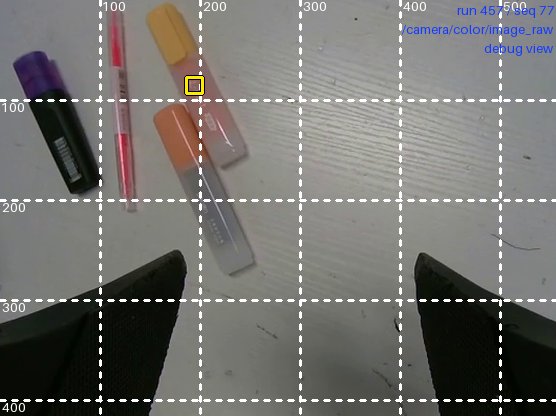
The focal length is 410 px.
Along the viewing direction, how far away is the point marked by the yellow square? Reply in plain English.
The point marked by the yellow square sits about 27 centimeters away.

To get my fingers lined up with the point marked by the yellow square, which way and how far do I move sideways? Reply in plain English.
Around 7 centimeters to the left.

